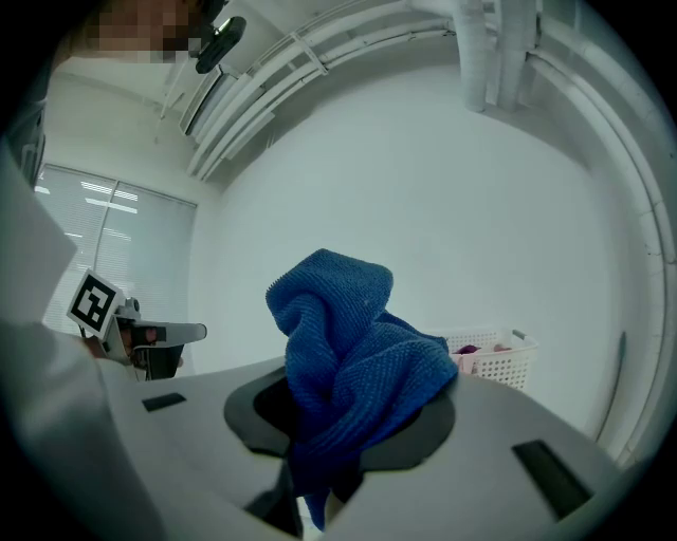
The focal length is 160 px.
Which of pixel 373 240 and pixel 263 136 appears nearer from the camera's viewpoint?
pixel 373 240

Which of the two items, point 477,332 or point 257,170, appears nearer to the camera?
point 477,332

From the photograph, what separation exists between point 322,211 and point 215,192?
1.92 meters

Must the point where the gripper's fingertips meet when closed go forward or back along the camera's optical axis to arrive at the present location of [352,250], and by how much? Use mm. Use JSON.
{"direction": "forward", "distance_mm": 609}

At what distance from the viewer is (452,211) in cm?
52.1

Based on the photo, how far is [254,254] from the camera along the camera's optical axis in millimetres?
1118

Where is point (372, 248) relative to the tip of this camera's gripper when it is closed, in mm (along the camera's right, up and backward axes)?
(150, 142, -562)

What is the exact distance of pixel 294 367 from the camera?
65 mm

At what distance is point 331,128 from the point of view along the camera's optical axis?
2.899 feet

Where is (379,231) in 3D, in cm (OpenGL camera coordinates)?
(17.0, 16.2, -66.2)

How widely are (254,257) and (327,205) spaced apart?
2.267ft

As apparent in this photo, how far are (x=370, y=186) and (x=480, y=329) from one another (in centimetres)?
74.8

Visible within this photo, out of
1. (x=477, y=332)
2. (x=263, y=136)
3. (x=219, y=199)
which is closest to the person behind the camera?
(x=477, y=332)

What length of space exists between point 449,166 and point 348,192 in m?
0.48

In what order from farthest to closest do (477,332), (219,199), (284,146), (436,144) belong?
(219,199) → (284,146) → (436,144) → (477,332)

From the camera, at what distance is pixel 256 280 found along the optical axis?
1.07m

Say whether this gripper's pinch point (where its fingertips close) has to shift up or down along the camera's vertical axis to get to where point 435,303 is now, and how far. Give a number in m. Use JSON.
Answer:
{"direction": "down", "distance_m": 0.072}

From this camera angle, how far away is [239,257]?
1.23 meters

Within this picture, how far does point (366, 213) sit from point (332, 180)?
0.32 meters

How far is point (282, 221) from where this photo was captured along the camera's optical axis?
987 mm

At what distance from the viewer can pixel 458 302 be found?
487mm

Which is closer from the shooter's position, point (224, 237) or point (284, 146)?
point (284, 146)

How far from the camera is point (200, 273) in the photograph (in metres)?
1.51

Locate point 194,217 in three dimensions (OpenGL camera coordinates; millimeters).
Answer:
(-1755, 637, -1487)

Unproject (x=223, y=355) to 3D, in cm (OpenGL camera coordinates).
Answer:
(-117.3, -87.4, -130.0)

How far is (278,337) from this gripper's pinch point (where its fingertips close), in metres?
0.94
